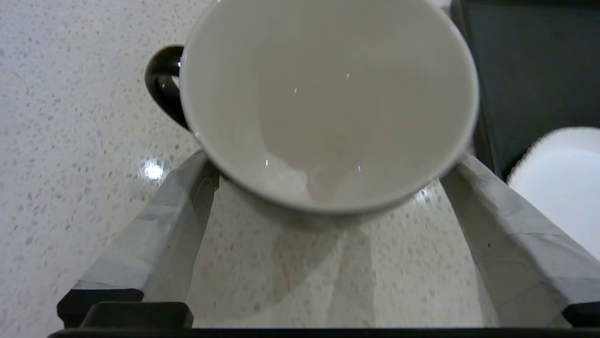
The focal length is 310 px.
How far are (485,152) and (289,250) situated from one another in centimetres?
14.0

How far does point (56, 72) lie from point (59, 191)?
0.097 metres

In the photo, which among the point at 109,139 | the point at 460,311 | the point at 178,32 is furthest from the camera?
the point at 178,32

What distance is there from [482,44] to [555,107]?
68mm

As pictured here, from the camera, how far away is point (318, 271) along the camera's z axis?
17.1 cm

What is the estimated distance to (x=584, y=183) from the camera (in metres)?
0.184

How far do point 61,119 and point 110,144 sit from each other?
4.3cm

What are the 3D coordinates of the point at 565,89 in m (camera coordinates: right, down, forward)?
(0.192, -0.061, 0.219)

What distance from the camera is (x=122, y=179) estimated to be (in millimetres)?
190

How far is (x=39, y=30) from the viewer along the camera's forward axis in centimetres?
23.6

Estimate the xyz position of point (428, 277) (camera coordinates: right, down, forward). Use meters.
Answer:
(0.072, 0.058, 0.170)

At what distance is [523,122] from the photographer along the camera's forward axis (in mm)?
208

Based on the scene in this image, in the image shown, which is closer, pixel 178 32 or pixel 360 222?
pixel 360 222

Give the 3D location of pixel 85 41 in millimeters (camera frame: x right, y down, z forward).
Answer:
(-166, -101, 233)

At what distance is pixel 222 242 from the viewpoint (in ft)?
0.579

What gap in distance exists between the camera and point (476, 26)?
0.775ft

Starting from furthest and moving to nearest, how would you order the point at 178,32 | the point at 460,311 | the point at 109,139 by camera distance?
the point at 178,32, the point at 109,139, the point at 460,311

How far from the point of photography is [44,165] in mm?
193

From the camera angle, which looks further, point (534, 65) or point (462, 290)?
point (534, 65)

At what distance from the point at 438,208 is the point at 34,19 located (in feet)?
1.089

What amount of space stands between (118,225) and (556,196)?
0.261 m

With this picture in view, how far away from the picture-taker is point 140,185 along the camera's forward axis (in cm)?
18.9

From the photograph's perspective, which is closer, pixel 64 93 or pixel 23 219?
pixel 23 219
